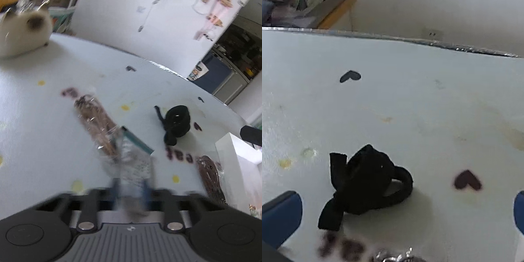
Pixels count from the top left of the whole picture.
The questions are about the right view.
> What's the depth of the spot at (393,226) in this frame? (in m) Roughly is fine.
Approximately 0.28 m
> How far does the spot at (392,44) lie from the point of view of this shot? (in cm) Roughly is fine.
Approximately 51 cm
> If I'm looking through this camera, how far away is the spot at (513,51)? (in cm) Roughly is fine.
Approximately 127 cm
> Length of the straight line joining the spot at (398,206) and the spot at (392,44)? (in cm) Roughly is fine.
Approximately 29 cm
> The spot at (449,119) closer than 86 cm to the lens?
Yep
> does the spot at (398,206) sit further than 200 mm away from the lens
Yep
